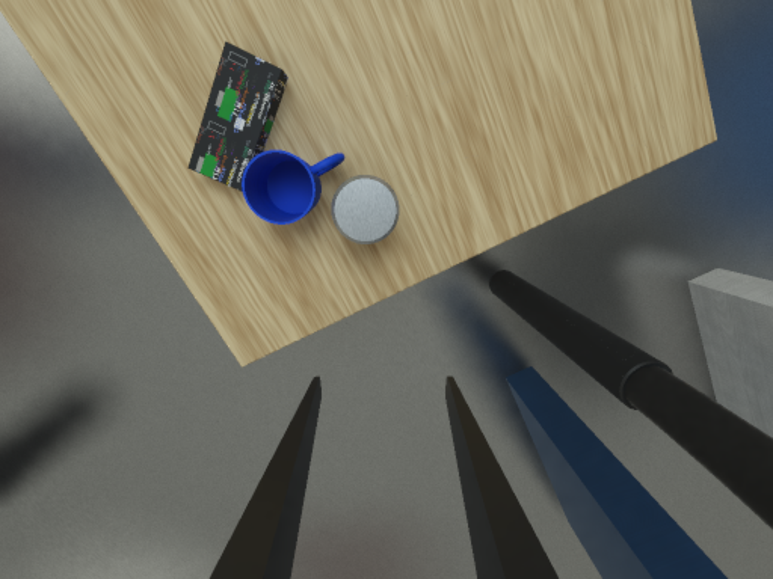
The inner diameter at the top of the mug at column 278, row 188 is 0.07 meters.
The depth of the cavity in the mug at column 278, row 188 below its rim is 0.09 meters.
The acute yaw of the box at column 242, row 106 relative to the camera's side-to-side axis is 66°.
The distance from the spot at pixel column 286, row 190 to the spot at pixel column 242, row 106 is 0.11 meters.
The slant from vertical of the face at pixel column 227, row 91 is 90°.
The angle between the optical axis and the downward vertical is 16°.
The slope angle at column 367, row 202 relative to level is 0°.
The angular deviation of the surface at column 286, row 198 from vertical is 90°.
